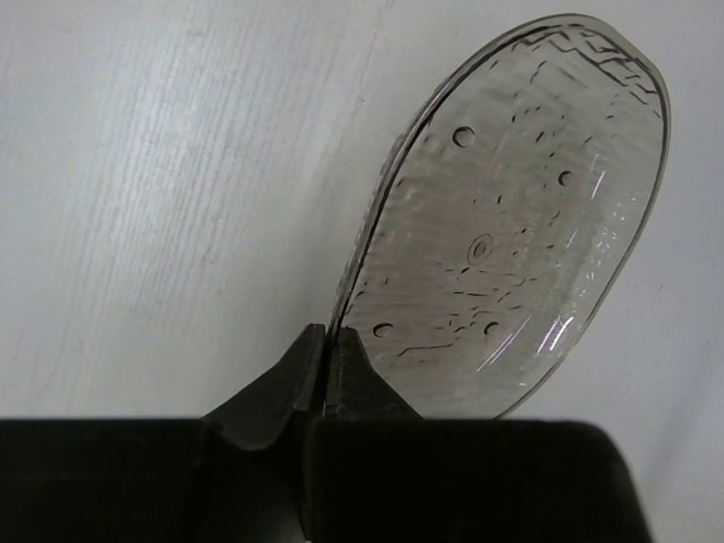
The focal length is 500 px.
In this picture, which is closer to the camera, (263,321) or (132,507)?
(132,507)

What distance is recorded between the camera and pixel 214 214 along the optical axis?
0.715 feet

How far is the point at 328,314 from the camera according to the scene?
234 mm

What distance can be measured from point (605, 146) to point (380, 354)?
10.1cm

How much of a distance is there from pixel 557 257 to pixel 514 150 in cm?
5.4

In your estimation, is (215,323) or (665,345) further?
(665,345)

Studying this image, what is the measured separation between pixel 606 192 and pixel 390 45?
11.1 centimetres

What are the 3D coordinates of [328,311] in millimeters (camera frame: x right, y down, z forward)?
(-16, 19, 234)

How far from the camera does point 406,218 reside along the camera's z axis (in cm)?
14.1

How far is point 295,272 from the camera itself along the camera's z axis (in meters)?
0.228

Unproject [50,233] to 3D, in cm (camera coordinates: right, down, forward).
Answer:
(-13.3, -1.6, 20.7)

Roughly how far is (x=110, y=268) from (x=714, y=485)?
351 millimetres

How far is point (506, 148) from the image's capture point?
0.484 ft

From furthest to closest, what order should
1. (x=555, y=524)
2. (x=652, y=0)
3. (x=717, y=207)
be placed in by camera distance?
(x=717, y=207) → (x=652, y=0) → (x=555, y=524)

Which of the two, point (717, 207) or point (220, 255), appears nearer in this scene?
point (220, 255)

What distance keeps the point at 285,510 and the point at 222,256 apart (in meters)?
0.174

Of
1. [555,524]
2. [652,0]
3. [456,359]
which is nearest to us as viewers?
[555,524]

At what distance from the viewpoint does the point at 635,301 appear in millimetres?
261

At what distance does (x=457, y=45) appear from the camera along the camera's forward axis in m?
0.224

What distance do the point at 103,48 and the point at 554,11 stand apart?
0.198m

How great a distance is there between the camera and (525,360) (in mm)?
199

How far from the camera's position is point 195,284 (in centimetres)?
22.1

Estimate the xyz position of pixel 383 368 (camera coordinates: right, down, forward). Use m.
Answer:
(0.007, 0.032, 0.165)
